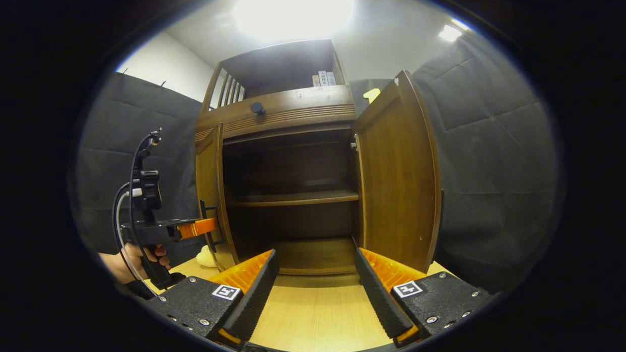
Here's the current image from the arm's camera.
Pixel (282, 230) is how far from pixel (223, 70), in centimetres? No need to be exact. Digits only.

111

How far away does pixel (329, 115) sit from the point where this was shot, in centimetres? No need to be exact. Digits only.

44

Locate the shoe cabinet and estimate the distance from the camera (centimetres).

(290, 108), 45 cm

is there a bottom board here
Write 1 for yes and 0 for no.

1

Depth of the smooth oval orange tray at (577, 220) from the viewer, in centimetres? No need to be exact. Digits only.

not in this picture

